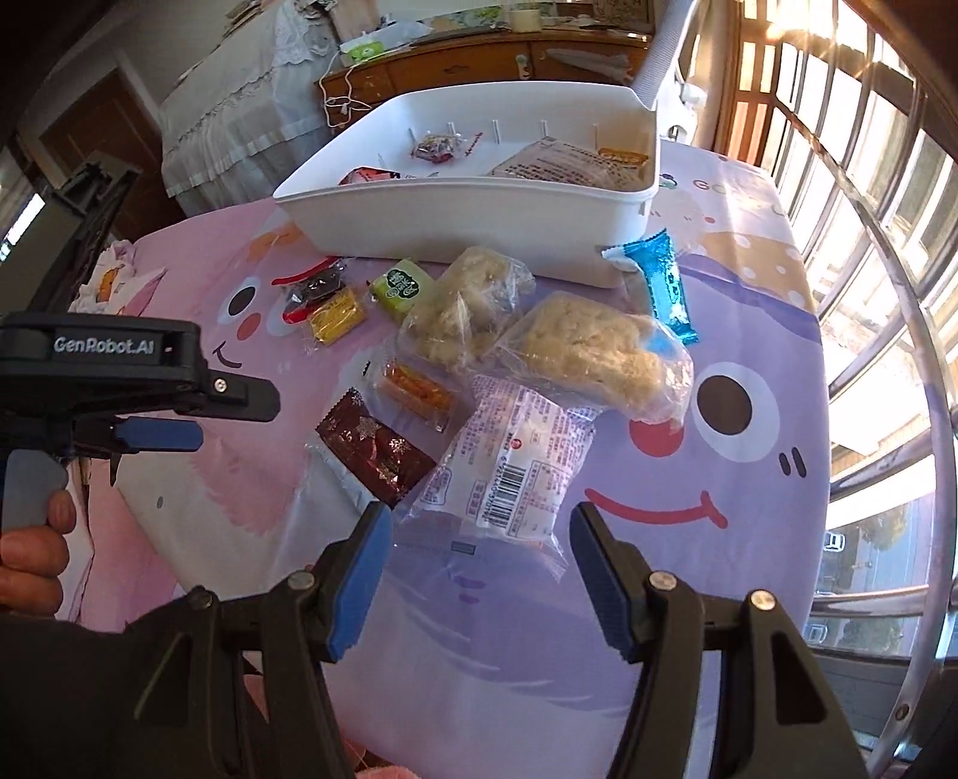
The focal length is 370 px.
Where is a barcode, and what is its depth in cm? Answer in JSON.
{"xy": [506, 495], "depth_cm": 15.9}
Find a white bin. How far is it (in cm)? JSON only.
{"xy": [455, 225], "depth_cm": 22.5}
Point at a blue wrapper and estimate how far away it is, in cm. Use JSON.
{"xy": [662, 285], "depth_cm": 18.8}
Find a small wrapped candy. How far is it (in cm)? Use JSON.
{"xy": [434, 147], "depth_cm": 33.7}
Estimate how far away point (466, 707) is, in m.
0.15
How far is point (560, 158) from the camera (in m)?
0.23
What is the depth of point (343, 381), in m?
0.25
